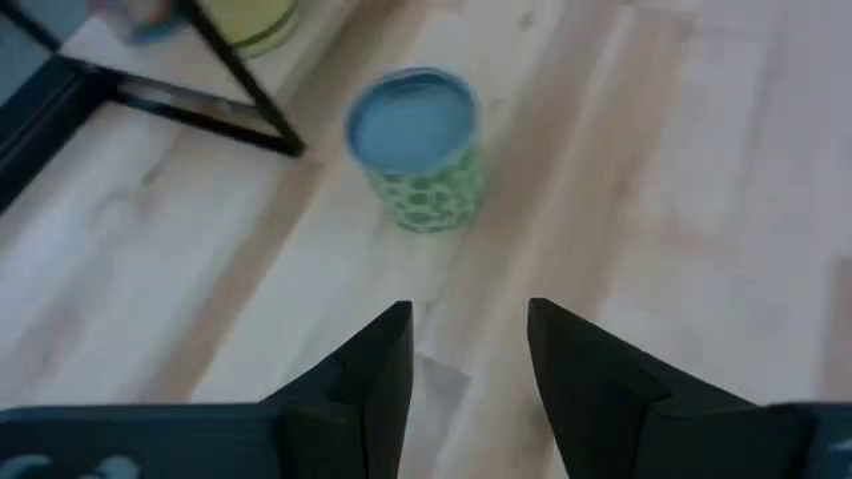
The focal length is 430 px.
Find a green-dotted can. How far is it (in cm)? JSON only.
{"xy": [413, 117], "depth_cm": 21.1}
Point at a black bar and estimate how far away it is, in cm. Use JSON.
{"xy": [268, 111], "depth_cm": 24.4}
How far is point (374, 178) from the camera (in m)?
0.202
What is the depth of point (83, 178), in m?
0.314
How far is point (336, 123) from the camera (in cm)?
29.0
